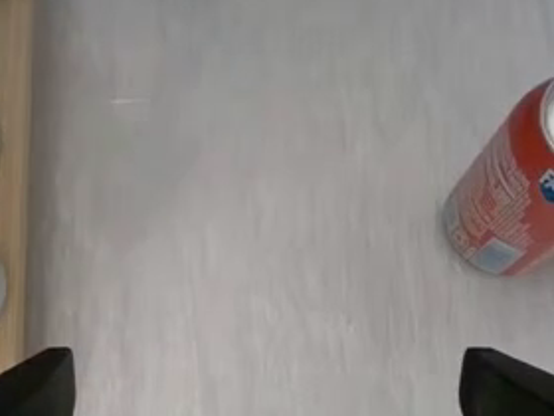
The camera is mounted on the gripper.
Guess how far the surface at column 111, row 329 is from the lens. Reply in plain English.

The camera is separated from the surface at column 111, row 329 by 14.2 in.

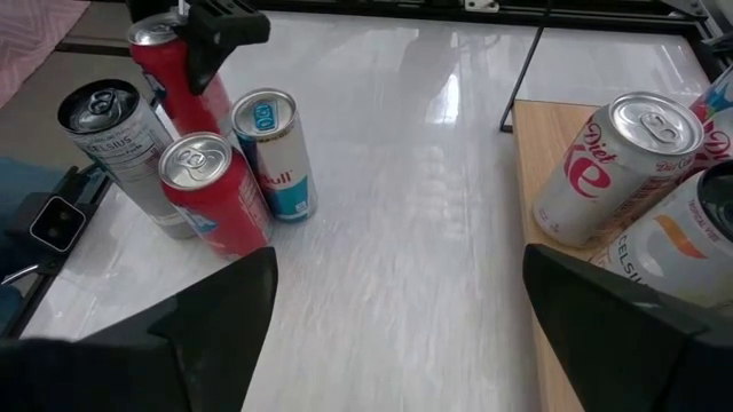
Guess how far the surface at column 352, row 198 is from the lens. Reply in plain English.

The camera is separated from the surface at column 352, row 198 by 15.9 in.

